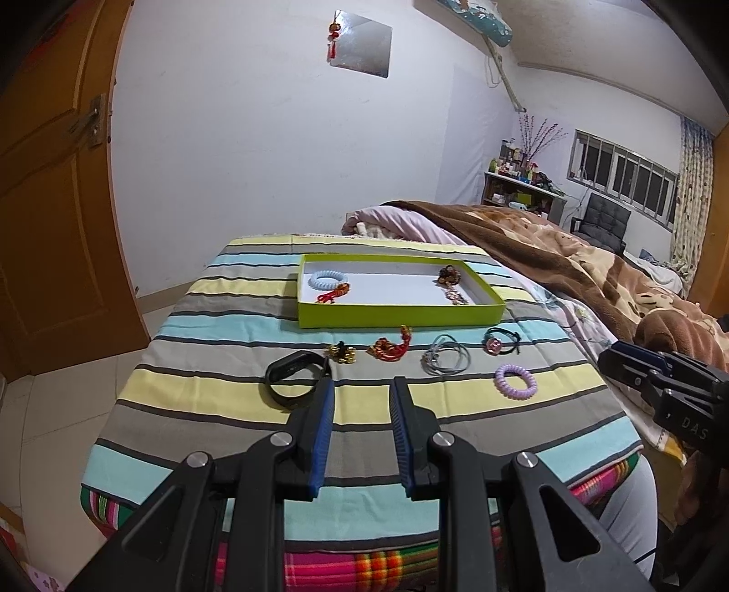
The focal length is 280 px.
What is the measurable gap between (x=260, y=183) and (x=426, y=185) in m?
1.198

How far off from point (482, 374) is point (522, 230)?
3.215 feet

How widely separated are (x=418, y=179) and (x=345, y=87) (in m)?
0.855

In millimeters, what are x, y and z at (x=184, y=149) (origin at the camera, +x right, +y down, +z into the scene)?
(-777, -721, 903)

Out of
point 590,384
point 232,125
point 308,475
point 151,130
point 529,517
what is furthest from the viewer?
point 232,125

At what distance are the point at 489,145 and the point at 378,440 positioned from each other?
107.01 inches

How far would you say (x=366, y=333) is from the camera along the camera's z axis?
32.9cm

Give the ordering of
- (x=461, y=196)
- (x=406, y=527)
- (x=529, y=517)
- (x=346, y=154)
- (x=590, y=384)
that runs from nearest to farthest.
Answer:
(x=529, y=517) → (x=406, y=527) → (x=590, y=384) → (x=346, y=154) → (x=461, y=196)

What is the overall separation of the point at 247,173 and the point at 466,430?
4.476 feet

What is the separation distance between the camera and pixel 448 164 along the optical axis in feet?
6.128

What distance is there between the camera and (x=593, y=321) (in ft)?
1.591

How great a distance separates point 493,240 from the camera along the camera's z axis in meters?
0.789

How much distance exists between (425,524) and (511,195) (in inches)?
110.65

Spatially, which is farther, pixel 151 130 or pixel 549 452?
pixel 151 130

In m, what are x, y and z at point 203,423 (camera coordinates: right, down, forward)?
(-0.133, 0.095, 0.198)

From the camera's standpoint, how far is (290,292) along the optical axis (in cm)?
39.0

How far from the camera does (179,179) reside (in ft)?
3.166

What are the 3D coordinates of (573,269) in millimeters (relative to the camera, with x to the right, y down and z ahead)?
(691, -140, 706)

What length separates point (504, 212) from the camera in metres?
1.201

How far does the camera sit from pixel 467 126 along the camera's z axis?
1765 millimetres

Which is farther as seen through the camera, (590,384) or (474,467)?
(590,384)

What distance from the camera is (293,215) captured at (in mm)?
1414

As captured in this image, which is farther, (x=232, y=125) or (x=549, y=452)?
(x=232, y=125)
